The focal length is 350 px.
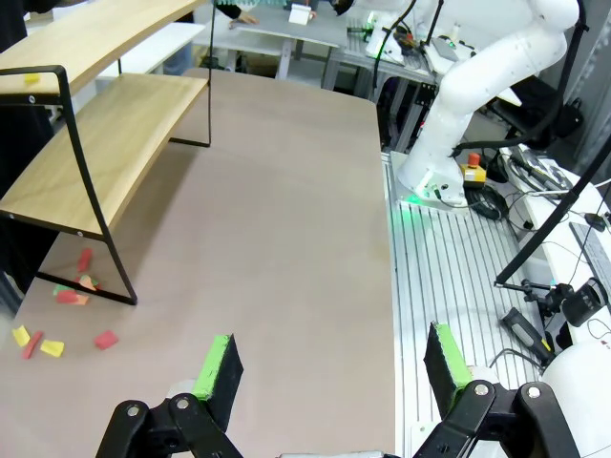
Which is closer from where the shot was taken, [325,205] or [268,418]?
[268,418]

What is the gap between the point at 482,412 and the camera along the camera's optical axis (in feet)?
0.27

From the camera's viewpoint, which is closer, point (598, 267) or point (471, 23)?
point (598, 267)

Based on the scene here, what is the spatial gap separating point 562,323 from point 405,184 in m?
0.59

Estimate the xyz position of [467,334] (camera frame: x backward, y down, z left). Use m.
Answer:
(-0.704, 0.224, -0.354)

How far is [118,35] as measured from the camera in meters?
0.29

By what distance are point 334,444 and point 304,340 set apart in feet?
0.51

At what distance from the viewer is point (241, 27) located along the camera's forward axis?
1616mm

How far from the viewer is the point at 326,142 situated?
81.5 centimetres

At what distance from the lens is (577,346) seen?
0.991ft

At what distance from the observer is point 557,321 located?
2.285 ft

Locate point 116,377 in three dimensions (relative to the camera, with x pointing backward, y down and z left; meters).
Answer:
(-0.388, 0.191, 0.259)

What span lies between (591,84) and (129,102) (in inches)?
158.37

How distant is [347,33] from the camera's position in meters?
2.07

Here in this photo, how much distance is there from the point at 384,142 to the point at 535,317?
172.6 cm

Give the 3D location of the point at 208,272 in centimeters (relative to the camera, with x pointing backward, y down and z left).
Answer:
(-52.6, 5.9, 15.9)

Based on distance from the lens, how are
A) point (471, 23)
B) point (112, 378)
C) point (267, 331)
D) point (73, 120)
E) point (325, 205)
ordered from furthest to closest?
point (471, 23)
point (325, 205)
point (267, 331)
point (112, 378)
point (73, 120)

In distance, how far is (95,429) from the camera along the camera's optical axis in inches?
13.09

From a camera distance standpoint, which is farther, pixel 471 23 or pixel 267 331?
pixel 471 23

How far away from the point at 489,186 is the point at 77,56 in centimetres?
116.0

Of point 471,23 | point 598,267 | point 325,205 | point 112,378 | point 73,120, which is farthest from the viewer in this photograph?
point 471,23

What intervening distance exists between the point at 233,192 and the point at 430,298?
0.49 metres

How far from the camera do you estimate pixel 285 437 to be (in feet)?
1.28
